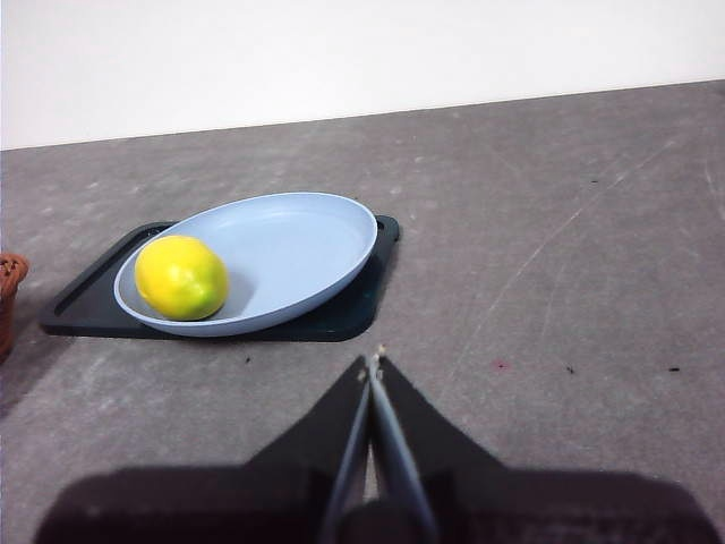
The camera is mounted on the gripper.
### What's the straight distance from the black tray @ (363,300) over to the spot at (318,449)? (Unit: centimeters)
27.3 cm

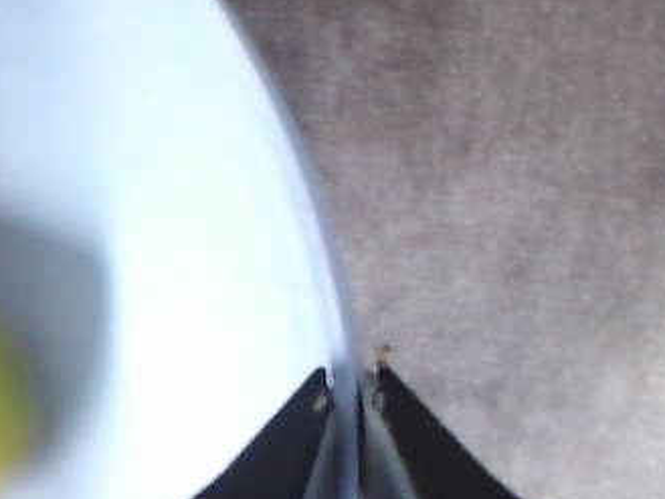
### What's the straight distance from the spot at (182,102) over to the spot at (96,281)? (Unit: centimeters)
4.1 cm

